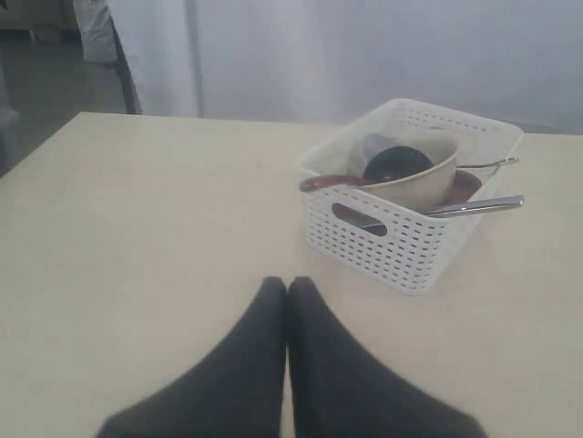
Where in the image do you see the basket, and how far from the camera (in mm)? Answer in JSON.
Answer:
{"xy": [401, 241], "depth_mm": 367}

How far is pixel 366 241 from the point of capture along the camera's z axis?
0.40 metres

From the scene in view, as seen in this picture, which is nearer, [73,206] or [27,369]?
[27,369]

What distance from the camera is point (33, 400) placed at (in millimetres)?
308

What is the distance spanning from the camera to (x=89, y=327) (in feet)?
1.19

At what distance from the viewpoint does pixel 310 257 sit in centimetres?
43.7

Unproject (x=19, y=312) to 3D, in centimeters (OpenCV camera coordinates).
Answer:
(-22.2, 9.3, 37.3)

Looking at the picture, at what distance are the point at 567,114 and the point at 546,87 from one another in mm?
75

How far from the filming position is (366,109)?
0.93 meters

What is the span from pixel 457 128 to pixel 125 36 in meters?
0.67

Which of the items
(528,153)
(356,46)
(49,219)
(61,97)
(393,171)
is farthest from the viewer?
(61,97)

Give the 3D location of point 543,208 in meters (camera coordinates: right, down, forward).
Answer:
(0.289, 0.011, 0.517)

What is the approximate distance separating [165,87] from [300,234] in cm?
59.2

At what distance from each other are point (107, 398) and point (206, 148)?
1.249ft

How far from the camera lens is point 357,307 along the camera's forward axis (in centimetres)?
38.3

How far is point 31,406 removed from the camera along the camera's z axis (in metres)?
0.30

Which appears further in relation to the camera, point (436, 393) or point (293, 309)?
point (436, 393)

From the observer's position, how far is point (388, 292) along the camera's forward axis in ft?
1.31
